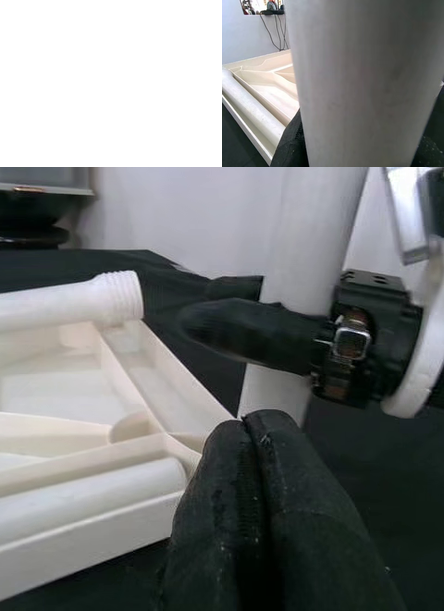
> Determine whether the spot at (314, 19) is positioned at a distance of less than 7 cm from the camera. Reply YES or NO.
YES
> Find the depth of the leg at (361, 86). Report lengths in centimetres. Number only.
4.4
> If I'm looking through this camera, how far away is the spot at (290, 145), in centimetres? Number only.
6.0
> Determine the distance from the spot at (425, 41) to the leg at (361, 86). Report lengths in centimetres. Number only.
2.1
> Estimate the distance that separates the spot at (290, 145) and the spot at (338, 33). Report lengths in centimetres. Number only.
5.0
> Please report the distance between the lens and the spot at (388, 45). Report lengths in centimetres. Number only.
3.8
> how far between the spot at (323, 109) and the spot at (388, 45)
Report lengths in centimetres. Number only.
2.9
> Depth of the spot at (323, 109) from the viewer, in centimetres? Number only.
5.0
